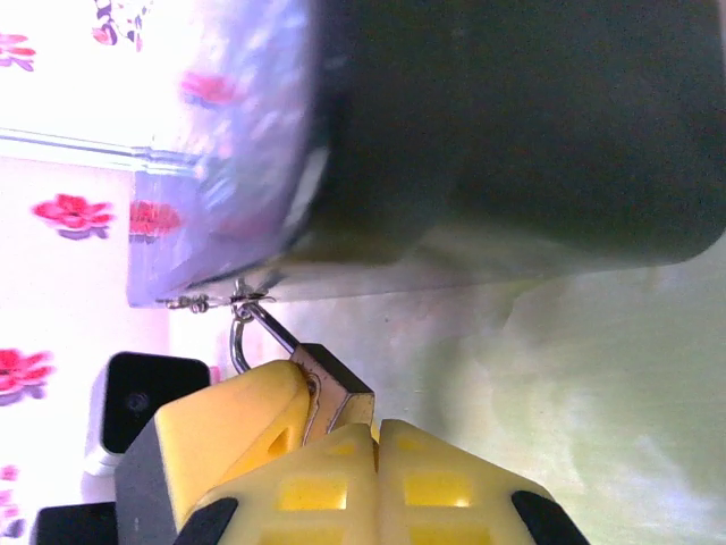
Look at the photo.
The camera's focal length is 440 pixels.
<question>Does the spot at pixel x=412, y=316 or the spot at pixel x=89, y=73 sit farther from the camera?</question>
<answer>spot at pixel x=89, y=73</answer>
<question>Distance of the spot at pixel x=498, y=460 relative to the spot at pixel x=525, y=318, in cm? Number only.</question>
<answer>4</answer>
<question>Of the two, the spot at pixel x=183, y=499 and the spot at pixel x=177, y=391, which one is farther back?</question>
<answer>spot at pixel x=177, y=391</answer>
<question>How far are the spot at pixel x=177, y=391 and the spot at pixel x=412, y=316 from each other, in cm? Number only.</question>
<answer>10</answer>
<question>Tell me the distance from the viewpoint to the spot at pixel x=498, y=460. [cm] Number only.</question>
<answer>13</answer>
